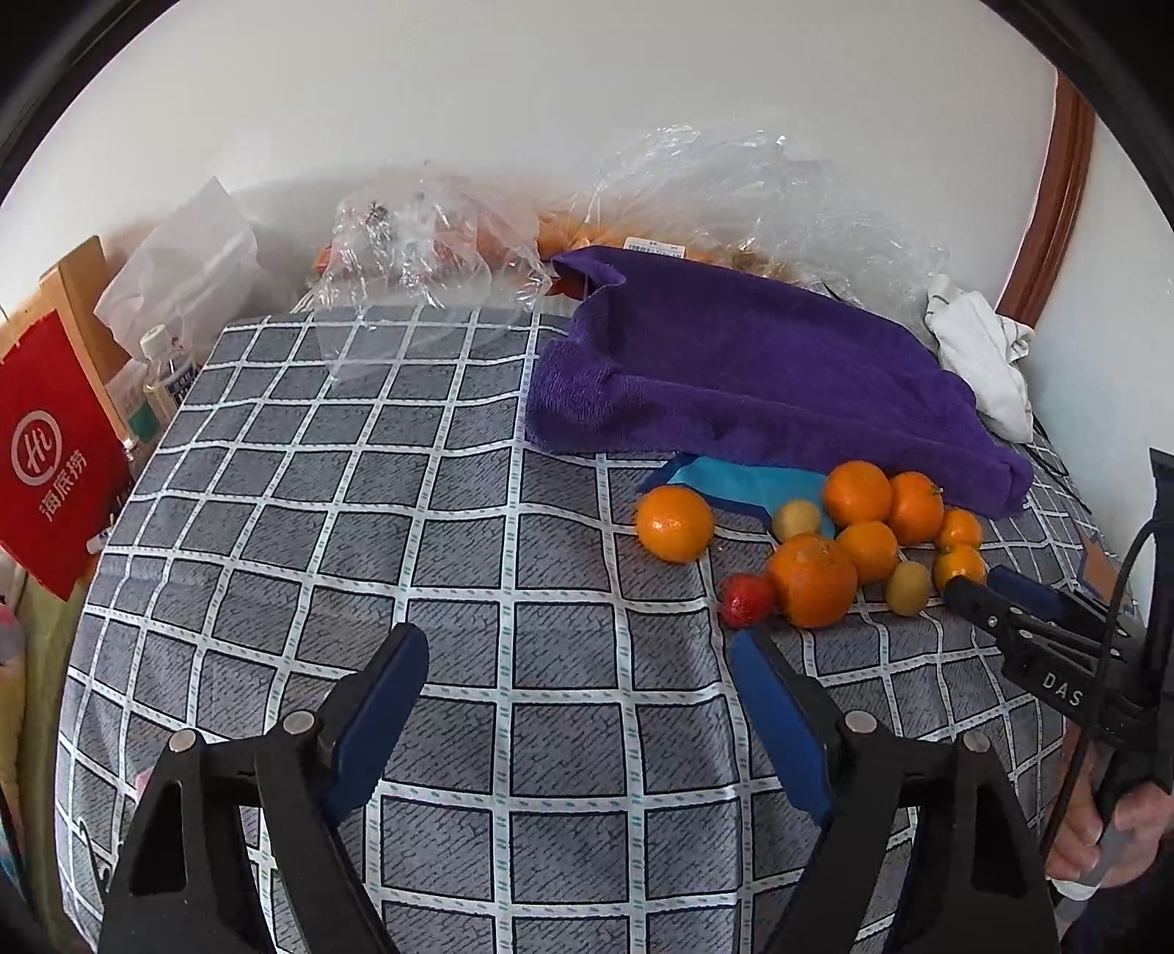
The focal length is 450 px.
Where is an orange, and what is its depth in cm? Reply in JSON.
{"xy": [674, 521], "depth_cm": 17.5}
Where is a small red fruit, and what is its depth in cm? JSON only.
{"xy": [748, 597], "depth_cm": 16.3}
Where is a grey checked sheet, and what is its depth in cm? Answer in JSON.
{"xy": [580, 787], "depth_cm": 12.5}
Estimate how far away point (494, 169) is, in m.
0.376
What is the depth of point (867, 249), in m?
0.368
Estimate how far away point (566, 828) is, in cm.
11.6
